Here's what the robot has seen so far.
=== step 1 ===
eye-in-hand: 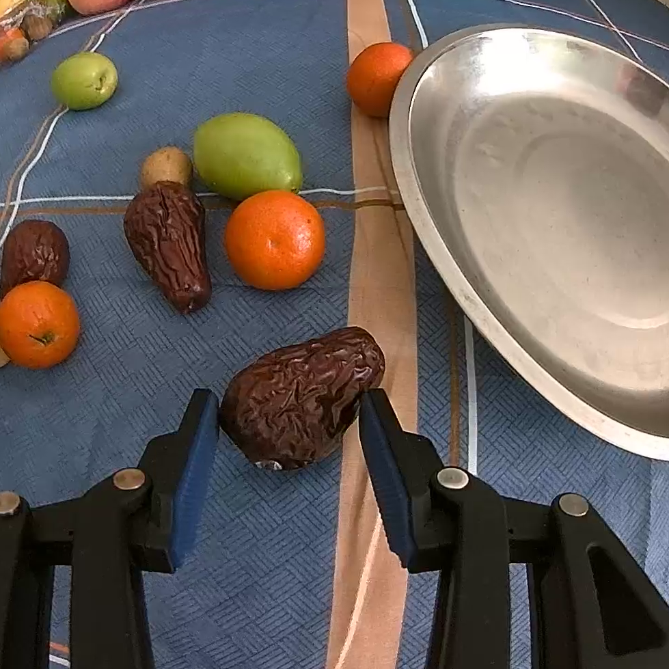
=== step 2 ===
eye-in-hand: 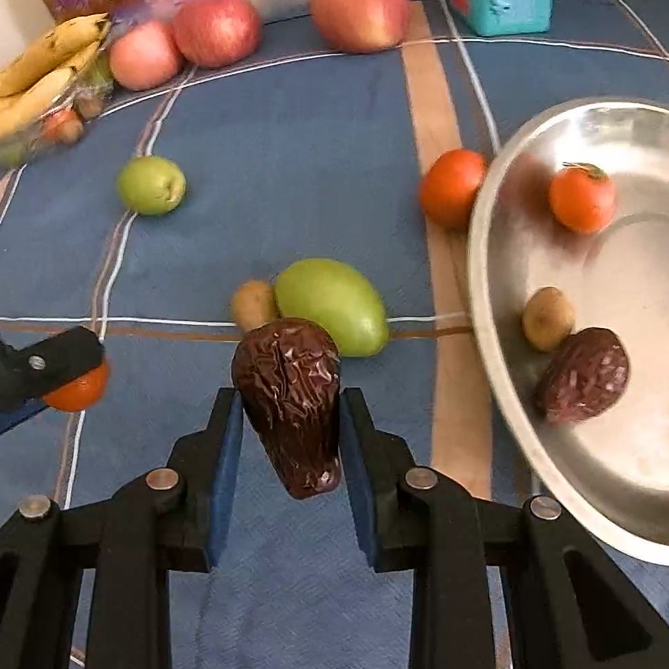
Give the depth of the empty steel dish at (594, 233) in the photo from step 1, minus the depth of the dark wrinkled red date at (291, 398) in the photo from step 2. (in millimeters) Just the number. 38
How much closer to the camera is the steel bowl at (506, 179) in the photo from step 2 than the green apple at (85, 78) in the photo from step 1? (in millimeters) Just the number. 44
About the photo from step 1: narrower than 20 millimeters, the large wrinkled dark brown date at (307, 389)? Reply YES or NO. NO.
